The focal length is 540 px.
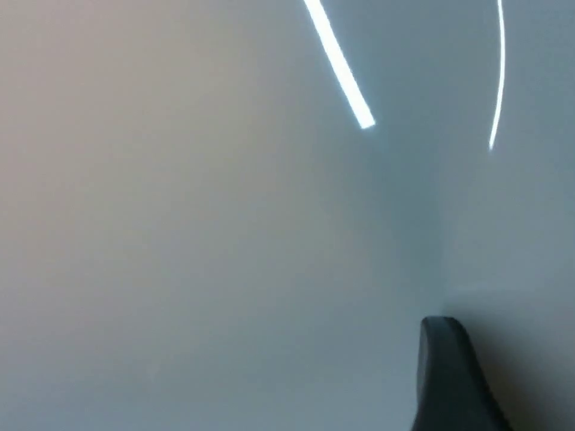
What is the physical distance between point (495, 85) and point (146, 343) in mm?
112

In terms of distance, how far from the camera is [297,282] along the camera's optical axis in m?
0.128

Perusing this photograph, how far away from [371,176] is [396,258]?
0.062 feet

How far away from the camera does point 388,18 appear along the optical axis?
0.106 metres

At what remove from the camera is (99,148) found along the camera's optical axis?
0.469 ft

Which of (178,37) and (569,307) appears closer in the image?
(569,307)

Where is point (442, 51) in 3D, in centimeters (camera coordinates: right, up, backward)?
(3.0, 3.2, -10.3)

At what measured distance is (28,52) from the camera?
142 millimetres

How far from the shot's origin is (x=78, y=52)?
137mm

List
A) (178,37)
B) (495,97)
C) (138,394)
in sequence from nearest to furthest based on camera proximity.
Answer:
(495,97)
(178,37)
(138,394)

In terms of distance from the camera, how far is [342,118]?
0.373 ft

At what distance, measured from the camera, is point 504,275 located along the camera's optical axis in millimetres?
108

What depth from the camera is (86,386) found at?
16.6 centimetres

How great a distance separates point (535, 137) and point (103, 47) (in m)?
0.100

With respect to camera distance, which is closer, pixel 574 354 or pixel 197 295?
pixel 574 354

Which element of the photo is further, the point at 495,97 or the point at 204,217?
the point at 204,217

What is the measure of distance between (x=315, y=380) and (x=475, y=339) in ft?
0.134

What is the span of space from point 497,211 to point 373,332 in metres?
0.040

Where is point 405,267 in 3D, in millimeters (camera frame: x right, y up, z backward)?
(26, -11, -117)

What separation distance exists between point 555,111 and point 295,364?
3.25 inches

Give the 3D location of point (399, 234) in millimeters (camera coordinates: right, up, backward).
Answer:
(24, -4, -116)

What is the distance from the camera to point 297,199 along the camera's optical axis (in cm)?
12.3

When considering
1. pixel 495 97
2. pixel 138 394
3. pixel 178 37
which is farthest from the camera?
pixel 138 394
